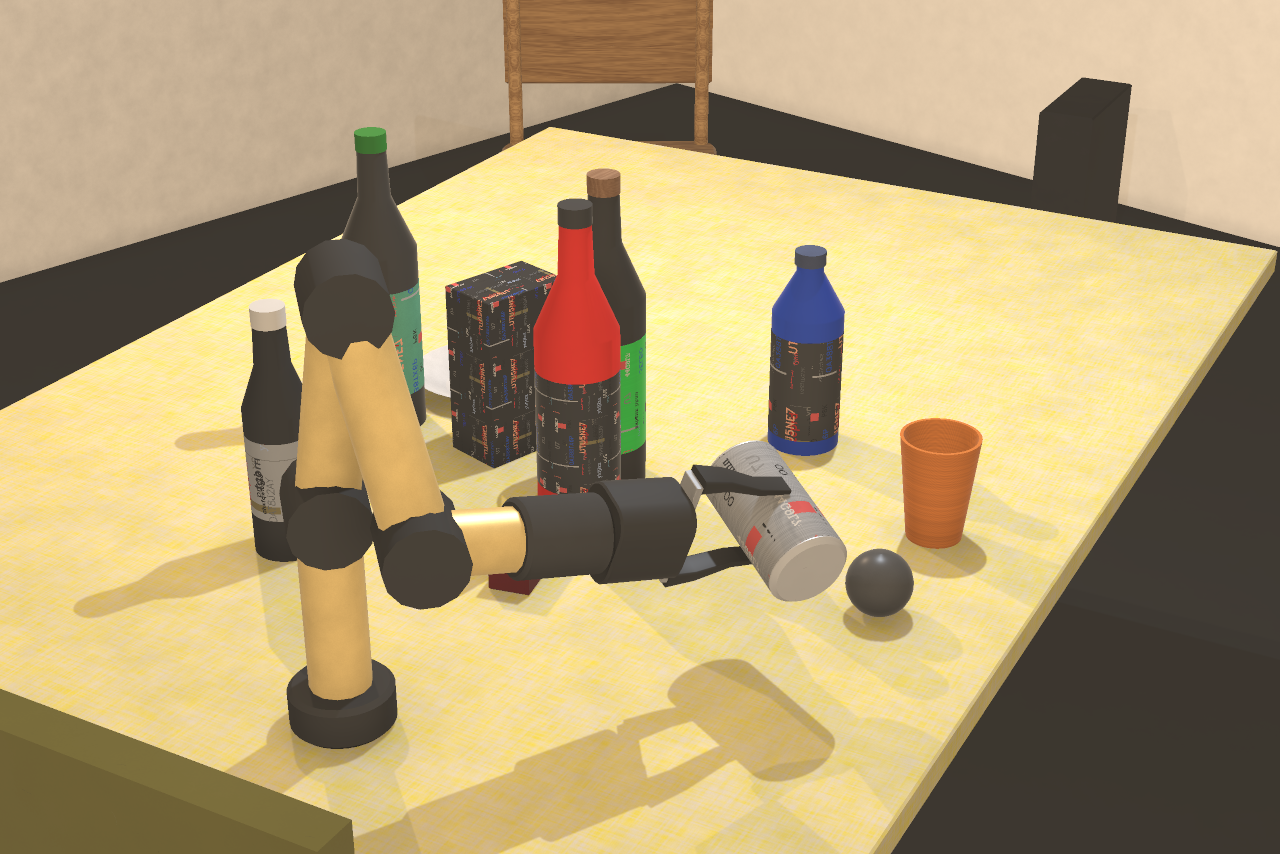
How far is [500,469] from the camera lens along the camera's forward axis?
71.42 inches

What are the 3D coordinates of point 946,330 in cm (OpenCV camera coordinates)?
(34.3, -10.8, 211.3)

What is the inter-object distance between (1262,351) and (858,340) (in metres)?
2.29

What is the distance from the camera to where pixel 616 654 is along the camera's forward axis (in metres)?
1.53

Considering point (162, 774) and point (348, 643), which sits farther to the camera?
point (348, 643)

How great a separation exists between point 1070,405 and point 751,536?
63.4 cm

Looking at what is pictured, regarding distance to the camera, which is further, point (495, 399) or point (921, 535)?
point (495, 399)

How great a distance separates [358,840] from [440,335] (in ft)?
2.87

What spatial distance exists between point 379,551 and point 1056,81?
3989 millimetres

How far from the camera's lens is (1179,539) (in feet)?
11.02

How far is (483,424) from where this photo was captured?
5.919 feet

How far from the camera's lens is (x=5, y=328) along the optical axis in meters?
4.19

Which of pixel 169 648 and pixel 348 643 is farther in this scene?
pixel 169 648

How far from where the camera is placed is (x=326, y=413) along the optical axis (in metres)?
1.31

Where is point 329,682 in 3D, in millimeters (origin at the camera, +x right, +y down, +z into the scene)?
(-231, 190, 1403)

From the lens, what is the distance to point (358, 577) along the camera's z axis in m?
1.38

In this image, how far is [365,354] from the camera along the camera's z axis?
1278 mm
